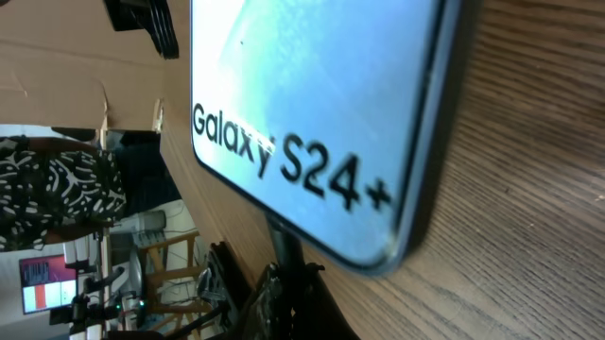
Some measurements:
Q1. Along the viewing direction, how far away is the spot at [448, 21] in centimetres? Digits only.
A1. 3.4

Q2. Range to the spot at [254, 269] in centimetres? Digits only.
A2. 36.9

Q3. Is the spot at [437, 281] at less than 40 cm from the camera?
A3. yes

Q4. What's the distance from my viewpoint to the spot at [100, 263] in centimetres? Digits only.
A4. 228.7

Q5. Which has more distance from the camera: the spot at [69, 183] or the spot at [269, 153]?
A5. spot at [69, 183]

